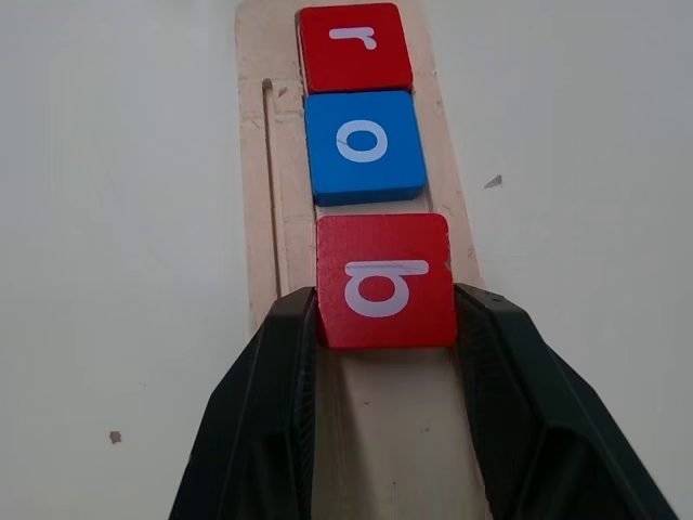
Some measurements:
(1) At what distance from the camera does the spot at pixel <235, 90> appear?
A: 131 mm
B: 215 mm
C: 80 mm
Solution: A
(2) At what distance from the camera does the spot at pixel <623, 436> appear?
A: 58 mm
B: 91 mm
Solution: A
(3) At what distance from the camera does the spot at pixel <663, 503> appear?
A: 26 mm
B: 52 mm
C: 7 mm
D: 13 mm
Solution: B
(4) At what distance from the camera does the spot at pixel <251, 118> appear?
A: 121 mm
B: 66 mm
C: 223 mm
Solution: A
